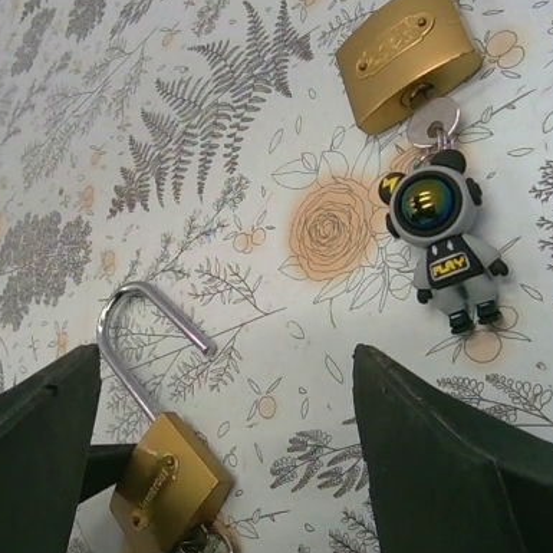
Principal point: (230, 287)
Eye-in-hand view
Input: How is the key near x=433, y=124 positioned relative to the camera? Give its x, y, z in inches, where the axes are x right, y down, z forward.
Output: (2.8, -2.3, 7.8)
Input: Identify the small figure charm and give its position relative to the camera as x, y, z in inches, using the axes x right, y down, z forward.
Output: (2.5, -1.1, 7.0)
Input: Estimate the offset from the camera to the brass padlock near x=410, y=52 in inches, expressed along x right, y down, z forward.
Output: (2.5, -3.3, 7.9)
